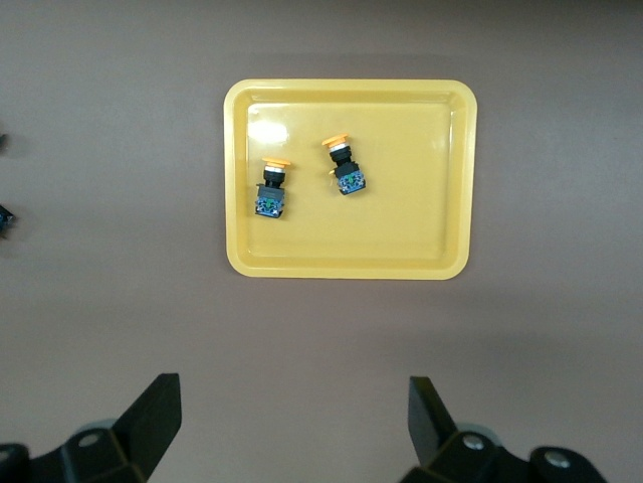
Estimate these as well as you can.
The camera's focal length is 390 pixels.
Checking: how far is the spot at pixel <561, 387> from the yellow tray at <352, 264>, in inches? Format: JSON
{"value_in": 14.5}
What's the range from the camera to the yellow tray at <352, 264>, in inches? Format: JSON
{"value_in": 22.1}
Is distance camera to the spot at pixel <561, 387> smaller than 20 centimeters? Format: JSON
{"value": false}
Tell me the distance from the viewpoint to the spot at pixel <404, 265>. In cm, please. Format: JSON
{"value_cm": 55.8}
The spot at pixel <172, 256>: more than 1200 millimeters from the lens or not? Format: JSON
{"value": false}
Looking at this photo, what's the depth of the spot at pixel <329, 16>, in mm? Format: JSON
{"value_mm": 524}
